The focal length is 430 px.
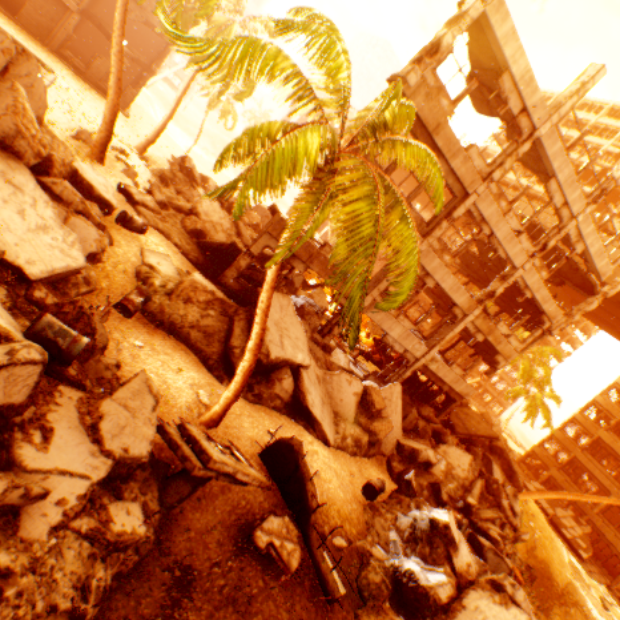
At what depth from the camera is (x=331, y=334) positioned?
17.2 meters

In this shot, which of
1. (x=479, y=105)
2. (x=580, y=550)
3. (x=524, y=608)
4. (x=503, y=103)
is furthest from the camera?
(x=580, y=550)

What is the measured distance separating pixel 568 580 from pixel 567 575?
45 cm

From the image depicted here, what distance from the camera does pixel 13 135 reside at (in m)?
10.3

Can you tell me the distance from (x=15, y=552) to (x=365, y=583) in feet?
24.6

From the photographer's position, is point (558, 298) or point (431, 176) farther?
point (558, 298)

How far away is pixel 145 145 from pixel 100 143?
8057 millimetres

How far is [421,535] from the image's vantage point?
11900 millimetres

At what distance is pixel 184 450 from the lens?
788 cm

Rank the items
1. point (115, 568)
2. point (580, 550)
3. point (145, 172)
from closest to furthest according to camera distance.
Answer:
point (115, 568)
point (145, 172)
point (580, 550)

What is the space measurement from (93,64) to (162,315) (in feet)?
83.2

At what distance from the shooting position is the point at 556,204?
17222mm

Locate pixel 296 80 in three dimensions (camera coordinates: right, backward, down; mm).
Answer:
(-233, -8605, -4521)

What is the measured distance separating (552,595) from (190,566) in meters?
27.3

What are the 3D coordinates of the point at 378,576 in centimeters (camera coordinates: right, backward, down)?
(167, -993, 641)

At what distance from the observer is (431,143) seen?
14.3m

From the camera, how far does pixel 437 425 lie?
21180 millimetres

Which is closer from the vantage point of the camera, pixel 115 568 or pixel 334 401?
pixel 115 568

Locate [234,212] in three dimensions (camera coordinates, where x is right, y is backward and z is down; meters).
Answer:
(-1.21, -7.23, -1.61)

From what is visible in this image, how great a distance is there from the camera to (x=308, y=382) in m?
13.9

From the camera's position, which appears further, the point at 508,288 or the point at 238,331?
the point at 508,288

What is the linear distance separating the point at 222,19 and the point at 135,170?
10.3 meters

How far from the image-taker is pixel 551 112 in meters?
14.9
